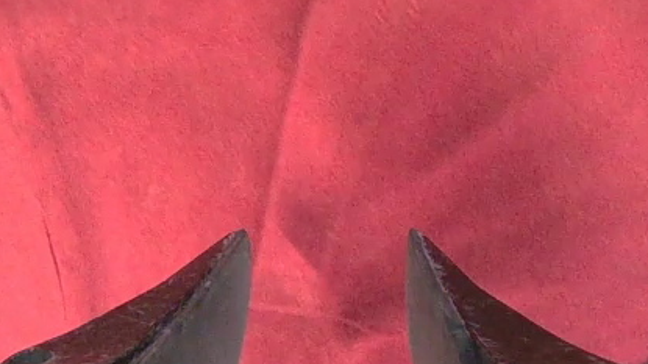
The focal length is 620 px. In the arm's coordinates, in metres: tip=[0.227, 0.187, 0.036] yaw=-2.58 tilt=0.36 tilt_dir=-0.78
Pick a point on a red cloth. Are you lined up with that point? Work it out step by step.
Red cloth: pixel (526, 33)
Where the gripper would land: (334, 198)
Gap right in the image ≈ 0.045 m
Gap up in the image ≈ 0.047 m
Image right, in the arm's axes = (cos(yaw), sin(yaw)) = (cos(-2.58), sin(-2.58)) = (-0.846, -0.533)
Image up, in the arm's axes = (-sin(yaw), cos(yaw)) = (0.533, -0.846)
Move = gap right × image right + gap up × image up = 0.045 × (-0.846, -0.533) + 0.047 × (0.533, -0.846) = (-0.013, -0.064) m
Target = tip + move = (0.227, 0.187) + (-0.013, -0.064) = (0.214, 0.123) m
Distance to move = √((-0.013)² + (-0.064)²) = 0.065 m
Lined up (within 0.02 m)? 0.065 ≥ 0.02, so no
